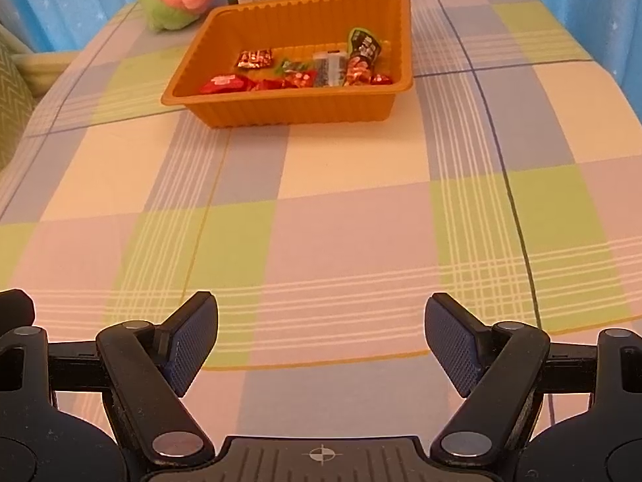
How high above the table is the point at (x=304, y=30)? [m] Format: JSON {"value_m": 0.029}
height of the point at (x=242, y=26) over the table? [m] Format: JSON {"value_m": 0.046}
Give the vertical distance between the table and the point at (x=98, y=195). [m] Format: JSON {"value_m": 0.000}
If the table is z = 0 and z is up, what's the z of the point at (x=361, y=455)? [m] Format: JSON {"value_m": 0.271}
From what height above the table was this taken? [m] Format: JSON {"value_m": 0.334}
